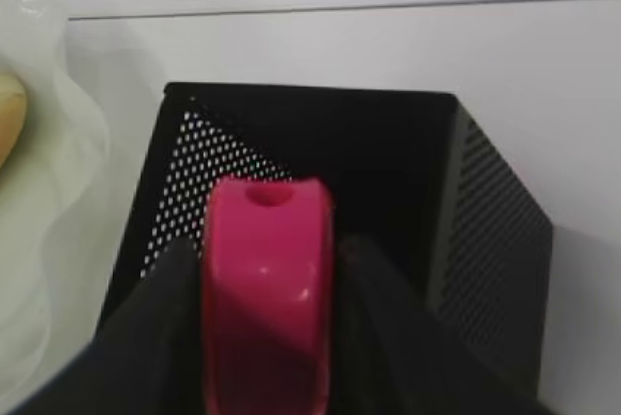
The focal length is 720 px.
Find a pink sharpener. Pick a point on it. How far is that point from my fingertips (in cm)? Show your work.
Where the fingertips would meet: at (264, 260), depth: about 12.1 cm
Pink sharpener: at (270, 230), depth: about 10.7 cm
Ahead = object depth - fingertip depth = 10.7 - 12.1 = -1.4 cm
Right of the fingertips: about 0.1 cm
Down from the fingertips: about -0.7 cm
Straight-line distance = sqrt(ahead^2 + right^2 + down^2) = sqrt((-1.4)^2 + 0.1^2 + (-0.7)^2) = 1.6 cm
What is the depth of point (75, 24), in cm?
36.7
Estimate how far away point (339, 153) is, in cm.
18.5
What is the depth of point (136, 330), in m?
0.088
